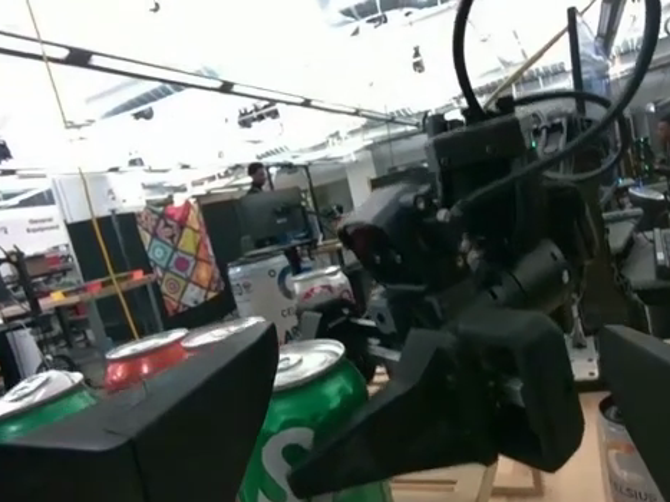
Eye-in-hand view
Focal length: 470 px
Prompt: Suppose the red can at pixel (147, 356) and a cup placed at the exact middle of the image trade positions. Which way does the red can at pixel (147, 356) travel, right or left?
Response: right

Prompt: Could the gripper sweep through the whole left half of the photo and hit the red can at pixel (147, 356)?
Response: yes

